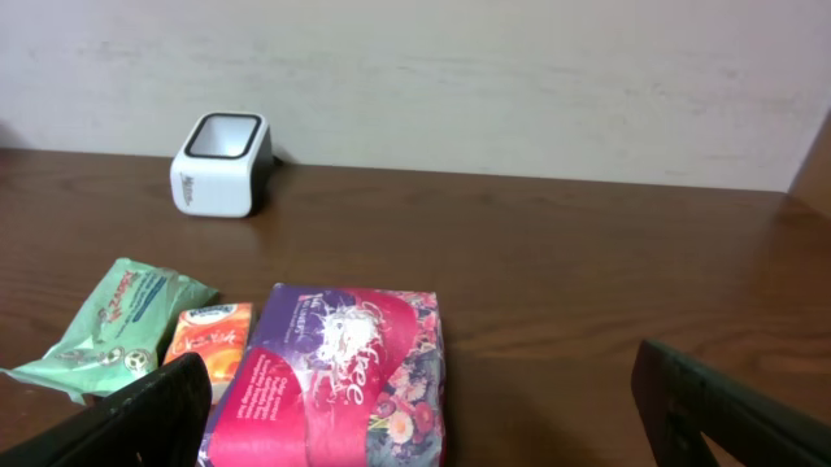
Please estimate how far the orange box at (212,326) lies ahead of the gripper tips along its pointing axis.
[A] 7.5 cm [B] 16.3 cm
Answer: [B]
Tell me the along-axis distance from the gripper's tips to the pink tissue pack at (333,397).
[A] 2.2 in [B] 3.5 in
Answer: [B]
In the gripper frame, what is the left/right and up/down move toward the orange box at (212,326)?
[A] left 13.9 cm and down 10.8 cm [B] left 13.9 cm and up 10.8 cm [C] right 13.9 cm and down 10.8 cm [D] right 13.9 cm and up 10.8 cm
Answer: [A]
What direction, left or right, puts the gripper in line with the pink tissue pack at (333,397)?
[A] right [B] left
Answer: [B]
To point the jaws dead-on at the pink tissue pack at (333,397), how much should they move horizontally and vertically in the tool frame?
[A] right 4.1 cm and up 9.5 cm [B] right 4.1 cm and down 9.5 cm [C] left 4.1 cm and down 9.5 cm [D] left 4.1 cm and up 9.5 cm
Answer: [C]
